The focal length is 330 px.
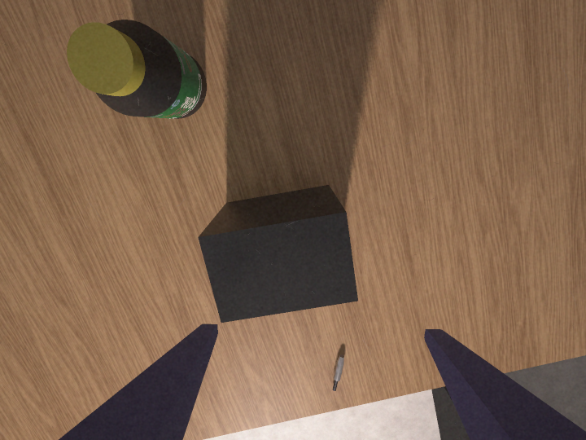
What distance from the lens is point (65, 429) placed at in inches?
13.25

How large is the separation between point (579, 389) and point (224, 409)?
155.4cm

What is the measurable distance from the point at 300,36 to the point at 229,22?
52 mm

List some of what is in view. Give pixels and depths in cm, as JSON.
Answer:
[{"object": "bottle", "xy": [136, 70], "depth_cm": 15.5}, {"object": "block", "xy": [279, 254], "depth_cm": 19.1}, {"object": "plug", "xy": [338, 371], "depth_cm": 31.1}]

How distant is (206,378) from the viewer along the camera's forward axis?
0.32 m

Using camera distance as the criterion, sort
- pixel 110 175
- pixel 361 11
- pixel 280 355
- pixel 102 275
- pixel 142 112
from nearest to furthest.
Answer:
1. pixel 142 112
2. pixel 361 11
3. pixel 110 175
4. pixel 102 275
5. pixel 280 355

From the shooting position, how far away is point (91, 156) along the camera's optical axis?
0.26m

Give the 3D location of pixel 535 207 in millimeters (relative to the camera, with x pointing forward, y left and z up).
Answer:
(275, -204, 11)

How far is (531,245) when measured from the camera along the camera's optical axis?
28.5cm

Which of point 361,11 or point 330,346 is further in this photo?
point 330,346

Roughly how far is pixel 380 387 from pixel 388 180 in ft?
0.68

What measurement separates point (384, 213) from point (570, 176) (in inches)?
6.01

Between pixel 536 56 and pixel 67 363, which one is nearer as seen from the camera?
pixel 536 56

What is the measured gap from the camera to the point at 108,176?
265mm

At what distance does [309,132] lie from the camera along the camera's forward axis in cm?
25.7

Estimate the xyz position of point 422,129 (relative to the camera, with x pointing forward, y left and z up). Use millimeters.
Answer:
(257, -102, 71)

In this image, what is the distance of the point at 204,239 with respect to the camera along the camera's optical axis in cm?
18.8

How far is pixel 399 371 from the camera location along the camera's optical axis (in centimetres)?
32.0
